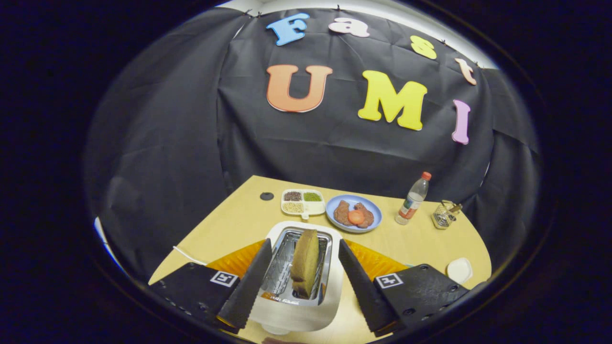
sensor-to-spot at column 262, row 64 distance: 575 mm.
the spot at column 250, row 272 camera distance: 77 mm.
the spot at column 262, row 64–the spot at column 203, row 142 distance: 570 mm.
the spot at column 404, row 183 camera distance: 762 mm.
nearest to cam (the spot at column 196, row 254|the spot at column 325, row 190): The spot at column 196, row 254.
